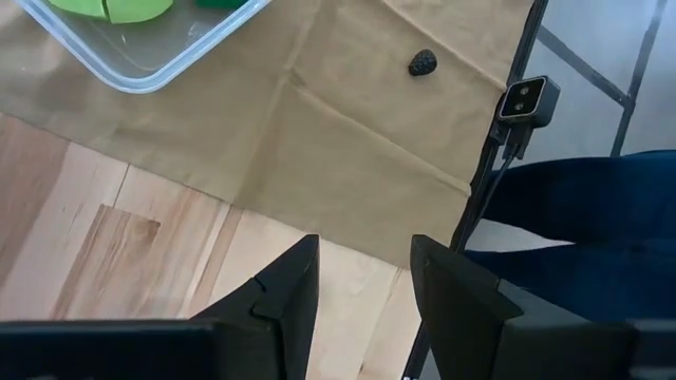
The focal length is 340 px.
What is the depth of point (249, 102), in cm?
28.8
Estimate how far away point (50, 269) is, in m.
0.244
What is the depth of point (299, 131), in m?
0.304
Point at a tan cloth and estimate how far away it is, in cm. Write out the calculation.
Location: (297, 127)
Endpoints: (56, 133), (486, 133)
Apparent size = 486 - 56 = 430 px
Actual size ≈ 39.2 cm
Depth = focal length * actual size / apparent size = 340 * 39.2 / 430 = 31.0 cm
